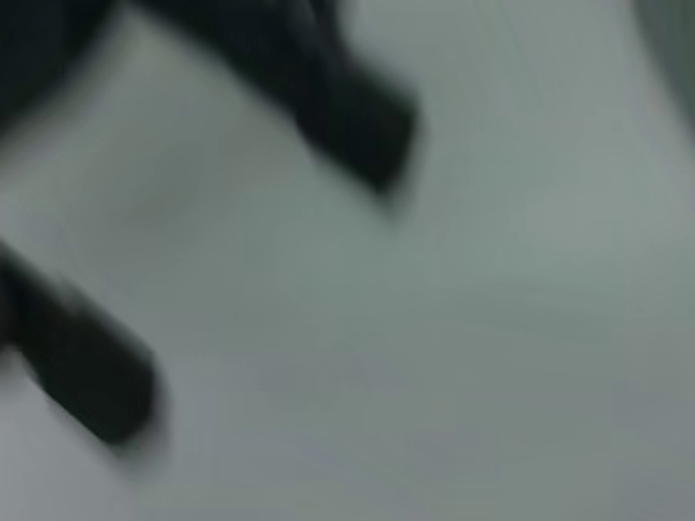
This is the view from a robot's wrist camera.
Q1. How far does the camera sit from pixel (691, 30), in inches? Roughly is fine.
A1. Around 14 inches.

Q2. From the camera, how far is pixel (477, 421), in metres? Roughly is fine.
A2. Around 0.34 metres.

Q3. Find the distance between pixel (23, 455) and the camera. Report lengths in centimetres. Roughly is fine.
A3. Around 35 centimetres.

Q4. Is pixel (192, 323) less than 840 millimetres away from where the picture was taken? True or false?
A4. True.

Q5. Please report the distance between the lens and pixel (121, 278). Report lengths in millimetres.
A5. Around 375 millimetres.

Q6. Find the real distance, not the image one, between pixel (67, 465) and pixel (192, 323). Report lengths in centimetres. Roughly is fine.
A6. Around 5 centimetres.

